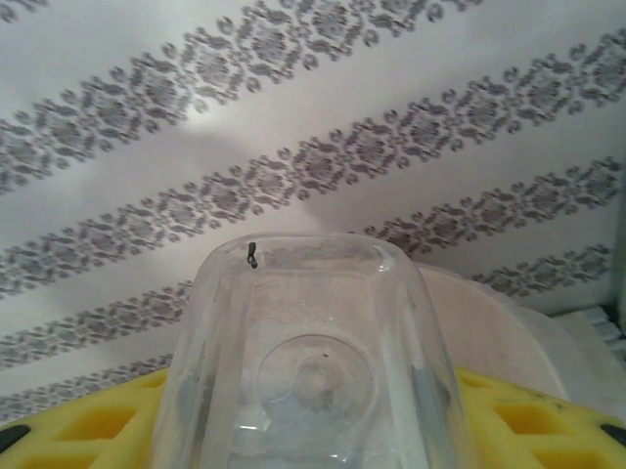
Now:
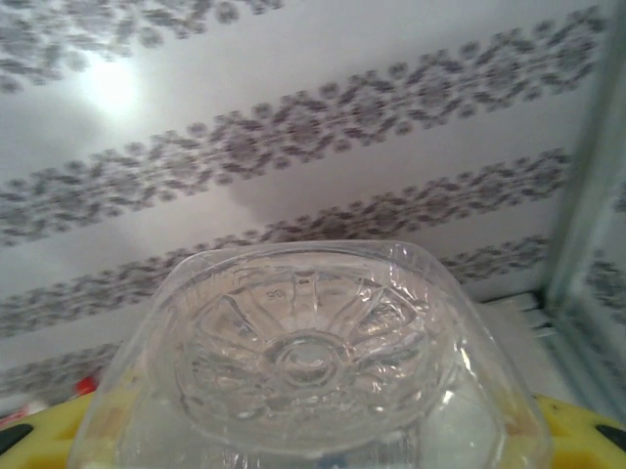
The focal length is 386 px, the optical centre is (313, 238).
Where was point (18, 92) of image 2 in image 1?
[156, 131]
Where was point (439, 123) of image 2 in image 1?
[489, 139]
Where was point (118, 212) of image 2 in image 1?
[219, 224]
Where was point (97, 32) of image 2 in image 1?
[216, 84]
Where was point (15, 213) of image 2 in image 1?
[143, 226]
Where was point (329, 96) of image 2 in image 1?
[390, 121]
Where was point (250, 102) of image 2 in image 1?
[326, 129]
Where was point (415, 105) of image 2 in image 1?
[466, 124]
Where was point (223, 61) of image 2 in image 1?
[306, 98]
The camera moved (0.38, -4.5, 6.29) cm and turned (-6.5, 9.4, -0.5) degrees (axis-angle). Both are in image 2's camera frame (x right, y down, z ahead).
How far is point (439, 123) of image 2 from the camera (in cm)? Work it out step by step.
In image 1: (489, 139)
Lens distortion: small
Corrected for the turn = (489, 139) rotated by (6.5, -9.4, 0.5) degrees = (423, 99)
Shift in y = 99 - 123 = -24 px
Pixels from centre = 99 - 238 = -139 px
Depth = (focal length · move down - pixels from centre · move ahead) / shift = (386 · (-4.5) - (-139) · 6.29) / (-24) = (-1737 - (-874.31)) / (-24) = -862.69 / (-24) = 35.9 cm
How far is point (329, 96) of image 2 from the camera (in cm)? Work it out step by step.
In image 1: (390, 121)
Lens distortion: small
Corrected for the turn = (390, 121) rotated by (6.5, -9.4, 0.5) degrees = (329, 74)
Shift in y = 74 - 96 = -22 px
Pixels from centre = 74 - 238 = -164 px
Depth = (focal length · move down - pixels from centre · move ahead) / shift = (386 · (-4.5) - (-164) · 6.29) / (-22) = (-1737 - (-1031.56)) / (-22) = -705.44 / (-22) = 32.1 cm
